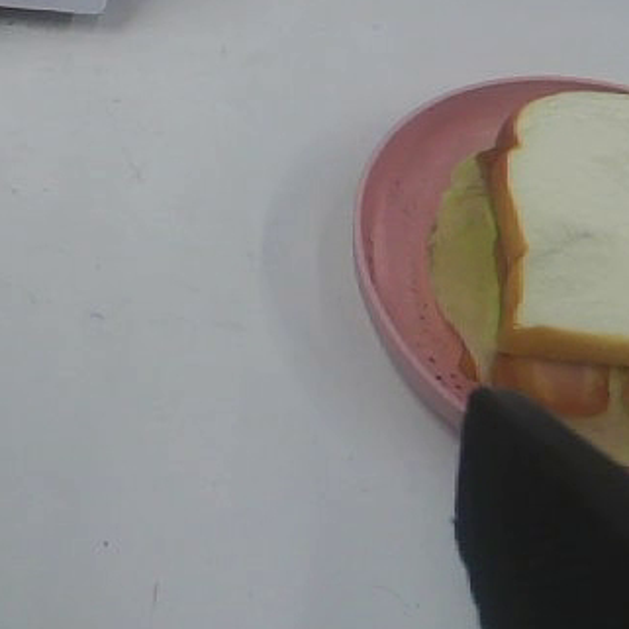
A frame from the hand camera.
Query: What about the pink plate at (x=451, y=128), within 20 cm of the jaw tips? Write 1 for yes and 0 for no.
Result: 0
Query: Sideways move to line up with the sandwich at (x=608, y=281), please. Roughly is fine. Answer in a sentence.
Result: Seen from the wrist camera, the sandwich at (x=608, y=281) is offset from the fingertips by 17 cm to the right.
